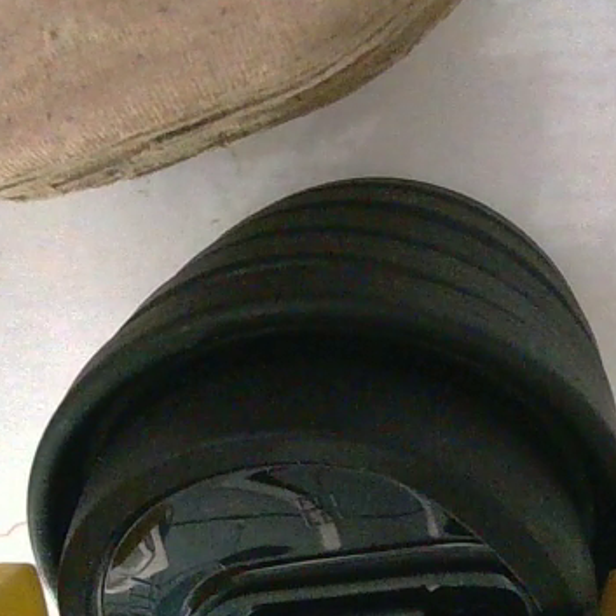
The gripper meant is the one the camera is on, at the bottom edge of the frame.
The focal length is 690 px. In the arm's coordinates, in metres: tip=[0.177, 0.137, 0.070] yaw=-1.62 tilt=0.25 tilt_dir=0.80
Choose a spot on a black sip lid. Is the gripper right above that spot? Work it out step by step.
Black sip lid: pixel (337, 506)
Going straight down, the gripper lands at: (322, 599)
Error right in the image ≈ 0.003 m
Error up in the image ≈ 0.019 m
Image right, in the arm's axes = (cos(yaw), sin(yaw)) = (cos(-1.62), sin(-1.62)) = (-0.049, -0.999)
Image up, in the arm's axes = (-sin(yaw), cos(yaw)) = (0.999, -0.049)
Move = error right * image right + error up * image up = 0.003 * (-0.049, -0.999) + 0.019 * (0.999, -0.049) = (0.019, -0.004) m
Goal = tip + move = (0.177, 0.137) + (0.019, -0.004) = (0.196, 0.133) m
Length of the move = sqrt(0.019^2 + (-0.004)^2) = 0.019 m
Lined up (within 0.02 m)? 0.019 < 0.02, so yes
